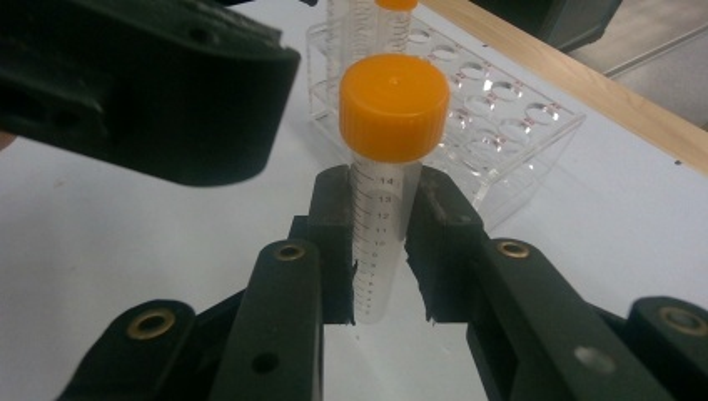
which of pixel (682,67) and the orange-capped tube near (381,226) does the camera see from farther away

When pixel (682,67) and the orange-capped tube near (381,226) are compared by camera distance, the farther is pixel (682,67).

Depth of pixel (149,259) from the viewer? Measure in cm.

Pixel (149,259) has a depth from the camera of 20.4 cm.

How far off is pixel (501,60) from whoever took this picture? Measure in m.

Pixel (501,60) lies at roughly 0.359 m from the camera.

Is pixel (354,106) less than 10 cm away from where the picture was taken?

yes

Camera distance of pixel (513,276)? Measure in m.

Pixel (513,276) lies at roughly 0.063 m from the camera.

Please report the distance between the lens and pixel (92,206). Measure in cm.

In camera coordinates, pixel (92,206) has a depth of 22.4 cm.

